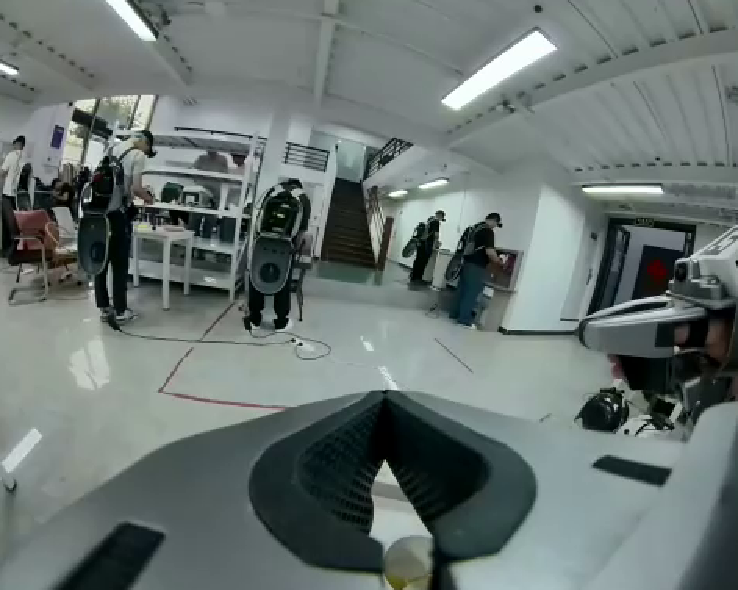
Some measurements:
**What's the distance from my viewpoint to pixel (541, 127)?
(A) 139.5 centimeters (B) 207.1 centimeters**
B

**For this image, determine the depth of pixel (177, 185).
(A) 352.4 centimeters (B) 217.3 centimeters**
B

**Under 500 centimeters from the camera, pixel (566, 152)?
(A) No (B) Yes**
B

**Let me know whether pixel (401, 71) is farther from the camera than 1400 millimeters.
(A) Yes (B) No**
A

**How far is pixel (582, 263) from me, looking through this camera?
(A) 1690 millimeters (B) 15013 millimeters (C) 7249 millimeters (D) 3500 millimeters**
D

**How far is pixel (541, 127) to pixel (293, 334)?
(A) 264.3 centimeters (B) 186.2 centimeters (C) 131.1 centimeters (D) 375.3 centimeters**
D

